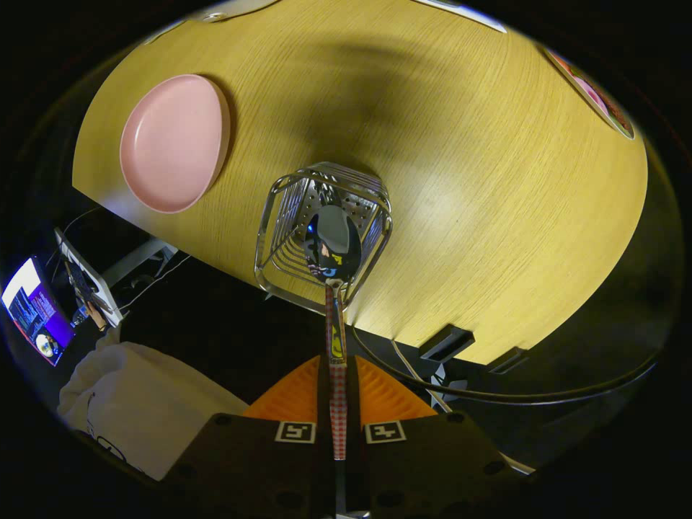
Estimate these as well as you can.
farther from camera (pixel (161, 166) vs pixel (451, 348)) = pixel (451, 348)
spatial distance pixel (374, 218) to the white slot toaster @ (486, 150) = not in the image
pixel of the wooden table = (486, 180)
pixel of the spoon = (335, 249)
